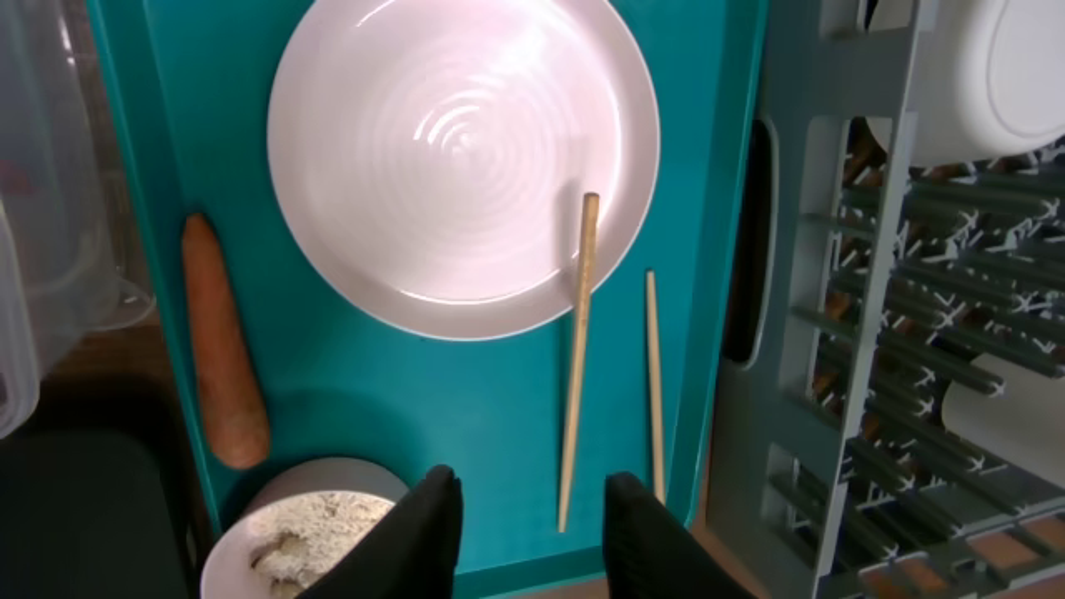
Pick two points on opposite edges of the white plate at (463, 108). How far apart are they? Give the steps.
Actual span ~ 18.6 cm
Edges: (272, 169), (656, 169)
Span in pixels = 656 - 272 = 384 px
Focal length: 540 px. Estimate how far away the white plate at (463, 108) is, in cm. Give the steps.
Distance = focal length * actual span / span in pixels = 540 * 18.6 / 384 = 26.2 cm
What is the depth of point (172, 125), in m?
0.238
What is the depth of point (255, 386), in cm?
27.3
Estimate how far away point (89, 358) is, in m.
0.264
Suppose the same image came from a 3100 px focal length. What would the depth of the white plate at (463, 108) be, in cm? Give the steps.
Distance = focal length * actual span / span in pixels = 3100 * 18.6 / 384 = 150.2 cm
